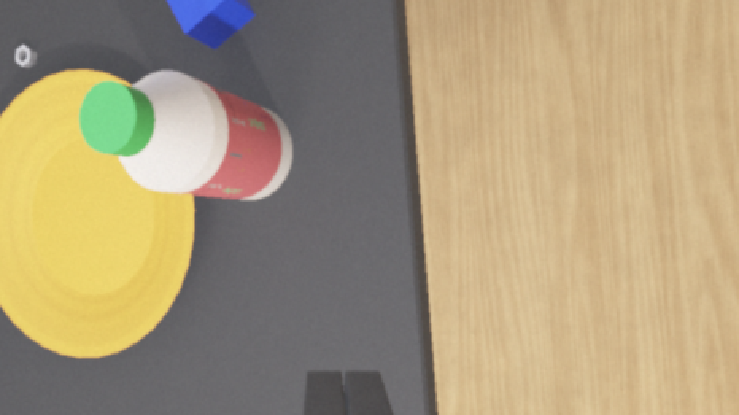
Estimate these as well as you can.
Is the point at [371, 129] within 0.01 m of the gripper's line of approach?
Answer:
No
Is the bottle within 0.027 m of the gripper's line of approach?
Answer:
No
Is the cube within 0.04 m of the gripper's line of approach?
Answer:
No
